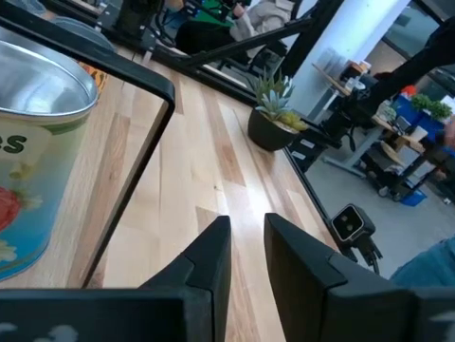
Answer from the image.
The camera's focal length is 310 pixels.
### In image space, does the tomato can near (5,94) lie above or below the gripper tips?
above

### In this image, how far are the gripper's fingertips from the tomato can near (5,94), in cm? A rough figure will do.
10 cm

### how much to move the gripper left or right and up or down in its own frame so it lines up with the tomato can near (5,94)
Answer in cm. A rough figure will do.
9 cm left and 4 cm up

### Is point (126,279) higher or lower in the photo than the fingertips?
lower

